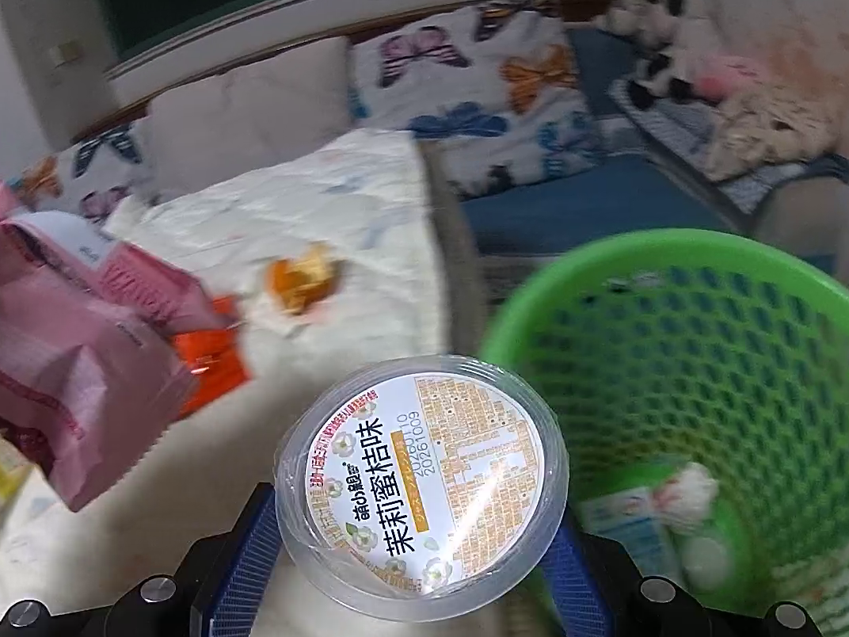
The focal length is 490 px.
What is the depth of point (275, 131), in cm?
105.0
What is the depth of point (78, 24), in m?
1.299
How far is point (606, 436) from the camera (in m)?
0.368
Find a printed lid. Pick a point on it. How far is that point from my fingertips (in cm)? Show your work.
Where the fingertips would meet: at (410, 502), depth ~ 12.9 cm
Printed lid: at (423, 475), depth ~ 11.1 cm
Ahead = object depth - fingertip depth = 11.1 - 12.9 = -1.8 cm
Right of the fingertips ~ 0.3 cm
Down from the fingertips ~ -1.2 cm
Distance = sqrt(ahead**2 + right**2 + down**2) = sqrt((-1.8)**2 + 0.3**2 + (-1.2)**2) = 2.2 cm
